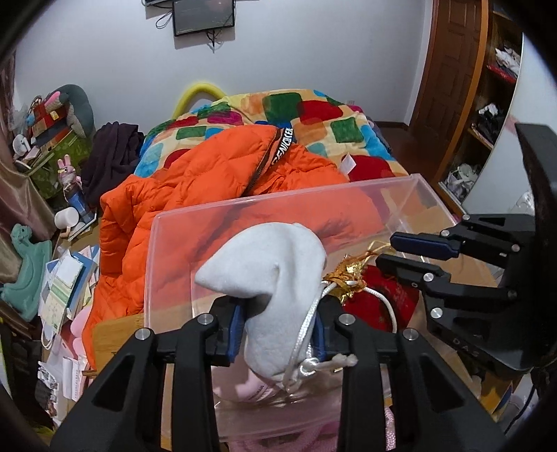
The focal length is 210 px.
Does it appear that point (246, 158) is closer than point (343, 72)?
Yes

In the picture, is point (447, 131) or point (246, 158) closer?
point (246, 158)

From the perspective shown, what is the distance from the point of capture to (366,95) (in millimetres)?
1669

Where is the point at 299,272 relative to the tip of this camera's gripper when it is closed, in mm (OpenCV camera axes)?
(9, -14, -40)

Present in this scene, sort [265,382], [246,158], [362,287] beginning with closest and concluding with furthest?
[265,382]
[362,287]
[246,158]

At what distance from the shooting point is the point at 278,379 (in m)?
0.081

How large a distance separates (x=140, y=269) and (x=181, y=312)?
117 mm

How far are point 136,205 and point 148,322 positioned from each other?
0.260 metres

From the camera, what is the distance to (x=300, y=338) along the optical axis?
0.076 meters

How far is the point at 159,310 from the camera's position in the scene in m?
0.115

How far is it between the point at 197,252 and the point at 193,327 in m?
0.126

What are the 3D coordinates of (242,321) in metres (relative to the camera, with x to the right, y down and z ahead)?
(-0.015, 0.041, 0.083)

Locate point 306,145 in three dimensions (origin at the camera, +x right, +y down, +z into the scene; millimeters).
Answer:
(91, -258, 664)

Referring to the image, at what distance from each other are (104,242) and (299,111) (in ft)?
2.406

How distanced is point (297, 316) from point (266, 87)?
5.653ft

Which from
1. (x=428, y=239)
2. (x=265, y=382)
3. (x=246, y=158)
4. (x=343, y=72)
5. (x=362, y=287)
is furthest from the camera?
(x=343, y=72)

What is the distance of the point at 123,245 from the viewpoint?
30.1cm

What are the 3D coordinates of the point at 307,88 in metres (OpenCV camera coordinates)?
(0.238, -1.127, 1.502)

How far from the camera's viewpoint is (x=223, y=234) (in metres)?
0.179

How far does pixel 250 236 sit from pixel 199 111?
92.2 cm

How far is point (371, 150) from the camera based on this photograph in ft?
1.990

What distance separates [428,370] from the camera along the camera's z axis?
0.045 metres

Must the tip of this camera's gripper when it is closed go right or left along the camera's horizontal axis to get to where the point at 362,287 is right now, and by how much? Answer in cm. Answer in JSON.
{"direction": "right", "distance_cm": 7.0}

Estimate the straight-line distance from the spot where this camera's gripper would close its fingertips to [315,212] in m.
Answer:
0.082

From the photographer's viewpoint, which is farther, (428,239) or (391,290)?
(391,290)

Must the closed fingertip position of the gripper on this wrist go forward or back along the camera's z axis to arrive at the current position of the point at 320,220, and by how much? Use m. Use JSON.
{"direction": "forward", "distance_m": 0.069}

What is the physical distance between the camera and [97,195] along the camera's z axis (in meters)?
0.585
